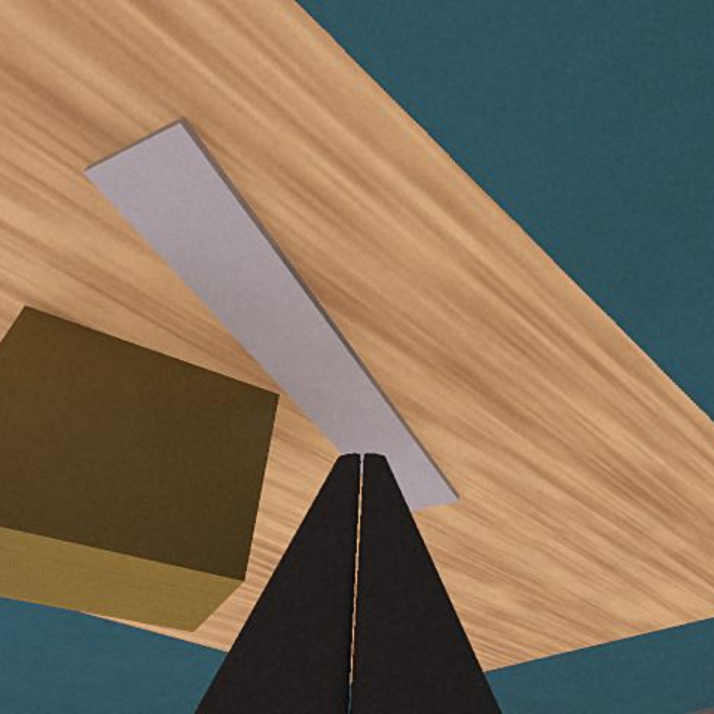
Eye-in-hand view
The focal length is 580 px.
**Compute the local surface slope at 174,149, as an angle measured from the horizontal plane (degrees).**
0

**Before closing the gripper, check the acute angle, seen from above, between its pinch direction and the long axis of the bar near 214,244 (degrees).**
67

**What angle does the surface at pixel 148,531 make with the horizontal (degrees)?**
90

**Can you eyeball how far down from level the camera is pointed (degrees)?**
43

